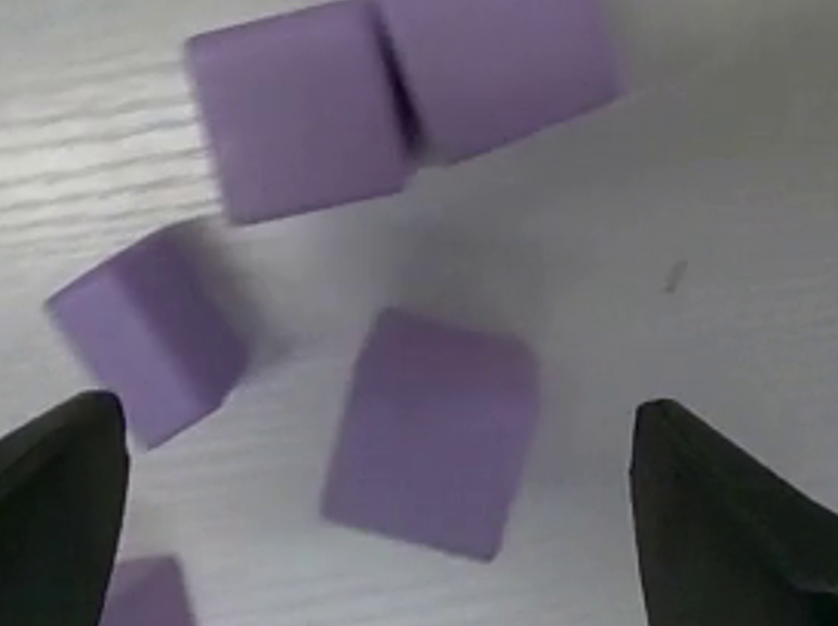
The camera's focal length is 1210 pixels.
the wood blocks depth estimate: 7.2 inches
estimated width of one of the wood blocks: 1.2 inches
